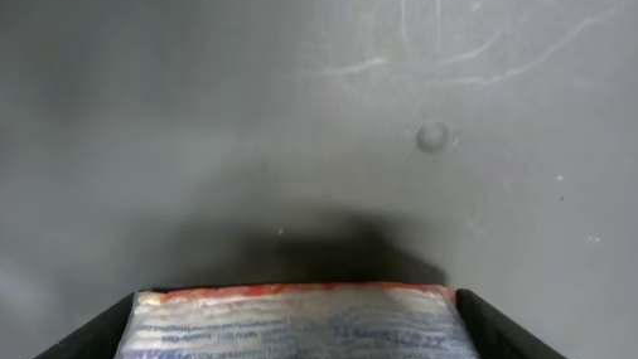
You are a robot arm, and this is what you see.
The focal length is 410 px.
Measured from the camera, the surface at x=242, y=54 is 76 mm away.
The range from the camera to the surface at x=357, y=195 is 91 mm.
The 3D distance between the surface at x=199, y=17 and the surface at x=512, y=349 comes to 79 mm.
The range from the camera to the surface at x=214, y=13 is 72 mm.
Taking depth into account, the surface at x=477, y=210 and the surface at x=337, y=307 are 40 mm apart.
The distance of the surface at x=357, y=195 from the surface at x=242, y=54 is about 38 mm.
The camera sees the surface at x=477, y=210 at a depth of 96 mm.
The camera is separated from the surface at x=512, y=349 by 69 mm.
